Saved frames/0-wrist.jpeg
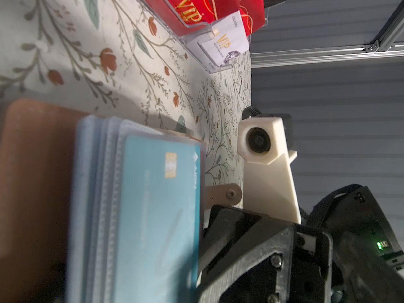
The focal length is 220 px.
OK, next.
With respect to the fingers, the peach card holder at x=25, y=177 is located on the left.
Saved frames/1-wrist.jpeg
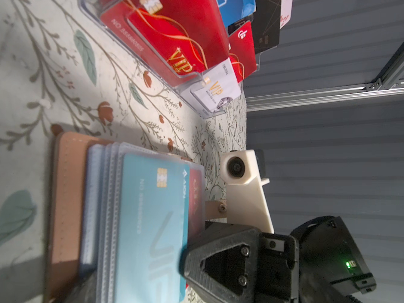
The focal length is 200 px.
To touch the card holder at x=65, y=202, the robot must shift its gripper six centimetres left, four centimetres up and one centimetre forward.
